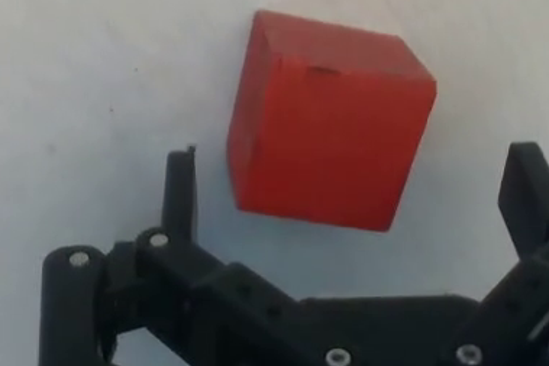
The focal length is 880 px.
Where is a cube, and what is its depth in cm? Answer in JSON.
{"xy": [330, 119], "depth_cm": 25.1}
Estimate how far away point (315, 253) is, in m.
0.336
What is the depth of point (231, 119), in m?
0.304
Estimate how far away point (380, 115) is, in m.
0.252
